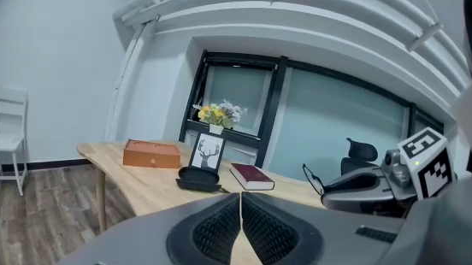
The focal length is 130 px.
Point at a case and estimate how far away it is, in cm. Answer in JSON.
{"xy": [197, 178], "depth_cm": 48.2}
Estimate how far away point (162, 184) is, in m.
0.400
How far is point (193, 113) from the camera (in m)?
1.459
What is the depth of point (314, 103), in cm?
116.7
